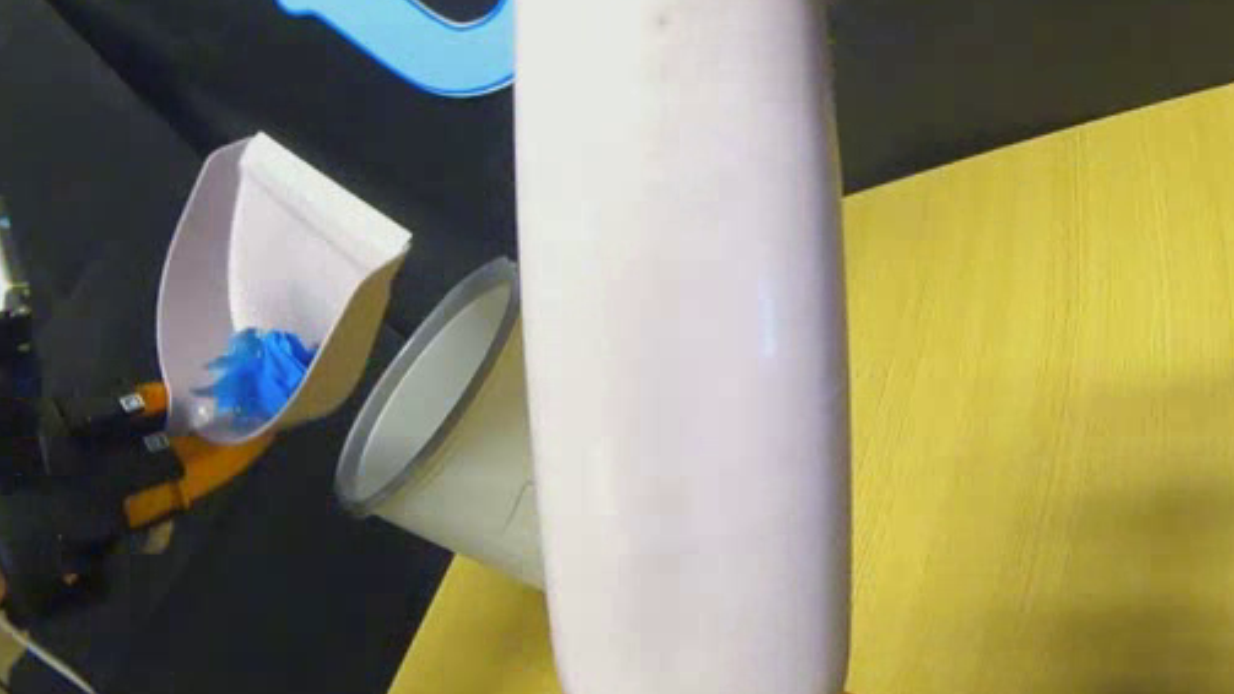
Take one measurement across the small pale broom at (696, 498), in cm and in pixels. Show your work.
Real span ≈ 3.8 cm
Opposite edges: (536, 504), (850, 494)
Span in pixels = √((850 - 536)² + (504 - 494)²) = 314 px
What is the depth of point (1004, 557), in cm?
42.0
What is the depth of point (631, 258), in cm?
8.6
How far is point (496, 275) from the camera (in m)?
0.59
